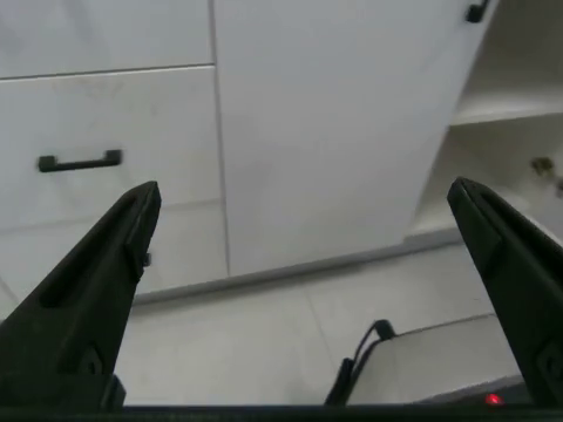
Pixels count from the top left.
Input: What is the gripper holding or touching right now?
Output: It doesn't appear to be holding or touching anything.
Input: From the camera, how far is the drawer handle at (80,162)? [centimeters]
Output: approximately 49.3 cm
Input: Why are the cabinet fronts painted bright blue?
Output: They aren't blue; the cabinet fronts are white.
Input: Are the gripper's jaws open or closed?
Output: Wide open.
